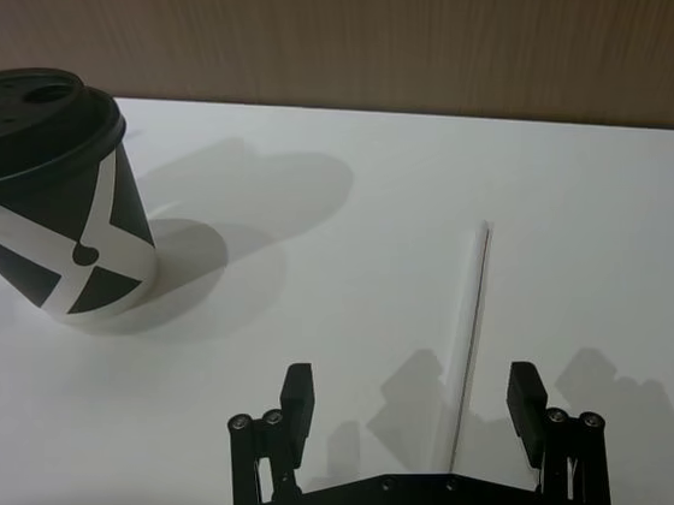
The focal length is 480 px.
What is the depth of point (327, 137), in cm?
35.4
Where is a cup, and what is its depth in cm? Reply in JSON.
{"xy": [72, 236], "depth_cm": 20.6}
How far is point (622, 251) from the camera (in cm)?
27.7
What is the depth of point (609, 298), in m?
0.257
